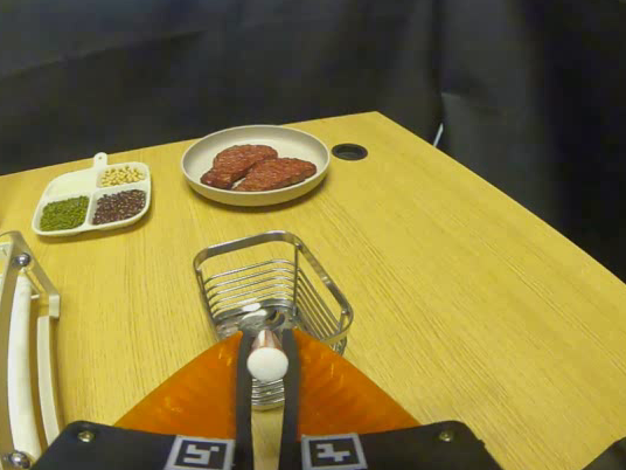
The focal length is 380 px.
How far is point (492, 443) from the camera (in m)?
0.15
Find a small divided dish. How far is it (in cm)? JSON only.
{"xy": [80, 185], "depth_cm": 45.9}
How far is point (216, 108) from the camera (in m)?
0.71
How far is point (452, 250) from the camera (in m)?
0.31
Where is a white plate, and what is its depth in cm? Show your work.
Location: (282, 138)
Opposite edges: (181, 165), (327, 165)
Size in pixels = 327 - 181 = 146 px
Physical size ≈ 18.5 cm
Depth = focal length * physical size / size in pixels = 380 * 18.5 / 146 = 48.2 cm
